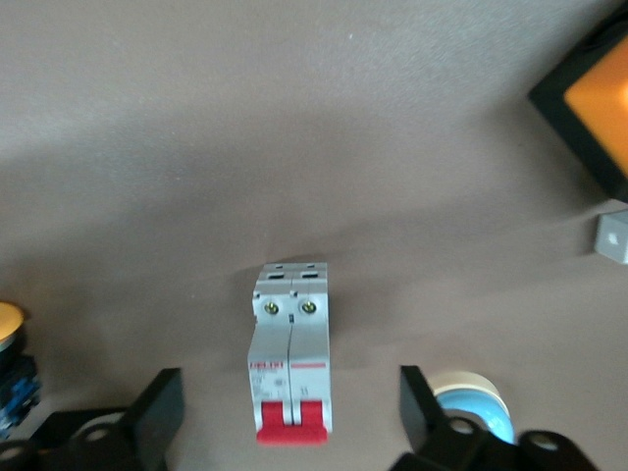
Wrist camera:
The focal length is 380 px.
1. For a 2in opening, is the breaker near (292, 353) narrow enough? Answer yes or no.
yes
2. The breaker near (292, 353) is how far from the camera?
Looks like 17.3cm.
